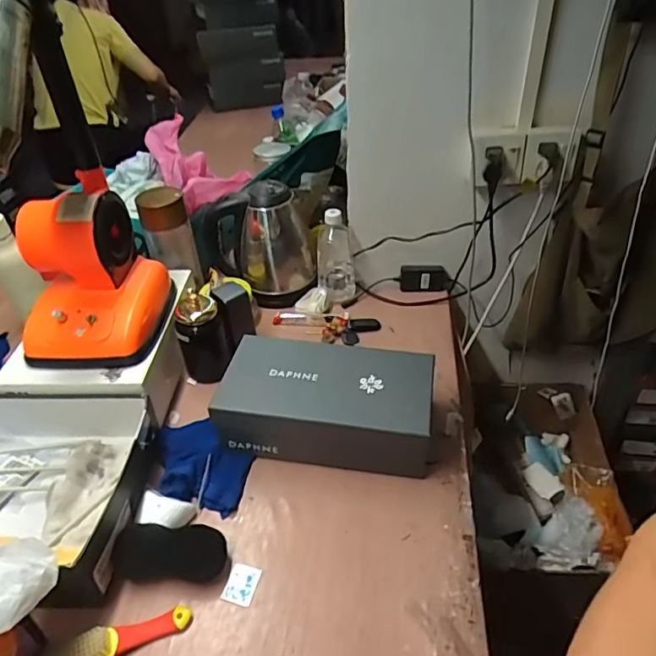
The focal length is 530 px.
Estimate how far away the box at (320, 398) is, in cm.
77.1
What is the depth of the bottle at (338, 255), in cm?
102.1
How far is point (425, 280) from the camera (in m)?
1.047
